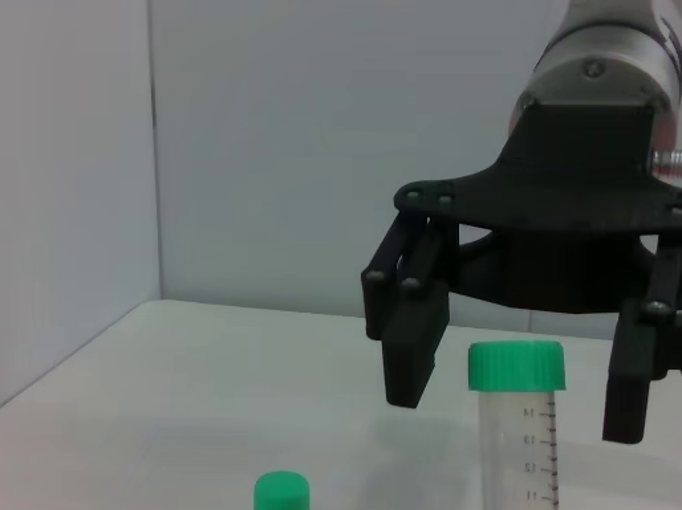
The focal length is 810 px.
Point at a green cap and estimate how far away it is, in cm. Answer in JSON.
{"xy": [283, 494], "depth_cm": 29.6}
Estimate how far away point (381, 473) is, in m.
0.543
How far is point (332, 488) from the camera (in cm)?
52.4
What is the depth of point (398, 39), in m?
0.740
